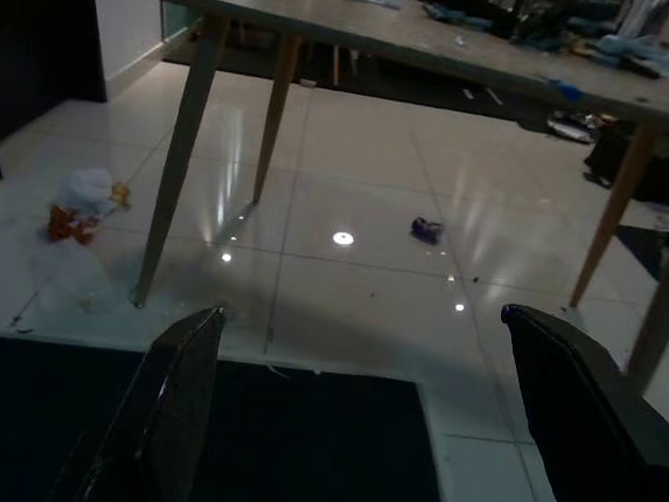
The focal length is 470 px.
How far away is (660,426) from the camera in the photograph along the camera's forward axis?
2.76 inches

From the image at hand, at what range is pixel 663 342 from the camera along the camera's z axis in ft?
2.609

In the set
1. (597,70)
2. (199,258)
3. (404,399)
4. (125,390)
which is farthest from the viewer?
(199,258)

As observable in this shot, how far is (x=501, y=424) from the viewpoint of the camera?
96.1 cm

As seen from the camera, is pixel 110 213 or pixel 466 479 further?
pixel 110 213

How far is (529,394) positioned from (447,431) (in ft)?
2.982

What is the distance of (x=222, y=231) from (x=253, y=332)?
383 millimetres

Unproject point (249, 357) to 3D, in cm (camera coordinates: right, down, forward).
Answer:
(-17.8, 22.3, 99.1)

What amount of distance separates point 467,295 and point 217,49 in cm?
85.6

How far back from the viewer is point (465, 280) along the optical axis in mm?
1323

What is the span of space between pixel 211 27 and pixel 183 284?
58.9 centimetres

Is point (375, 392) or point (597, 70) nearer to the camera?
point (597, 70)

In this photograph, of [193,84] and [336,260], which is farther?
[336,260]

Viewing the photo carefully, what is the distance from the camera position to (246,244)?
51.19 inches

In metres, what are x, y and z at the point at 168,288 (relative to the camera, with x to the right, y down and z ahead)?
(-0.389, 0.089, 1.115)

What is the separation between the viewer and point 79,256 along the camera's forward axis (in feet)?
3.768

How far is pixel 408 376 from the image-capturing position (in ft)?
3.350

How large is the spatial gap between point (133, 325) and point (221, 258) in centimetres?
29.4

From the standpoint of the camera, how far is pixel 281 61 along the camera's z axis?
115.5 cm

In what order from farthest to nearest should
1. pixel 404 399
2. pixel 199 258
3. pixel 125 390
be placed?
pixel 199 258
pixel 404 399
pixel 125 390

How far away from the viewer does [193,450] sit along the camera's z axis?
0.087m

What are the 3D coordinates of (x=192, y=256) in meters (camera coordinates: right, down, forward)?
(-0.366, 0.014, 1.223)

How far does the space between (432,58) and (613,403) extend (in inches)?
25.00
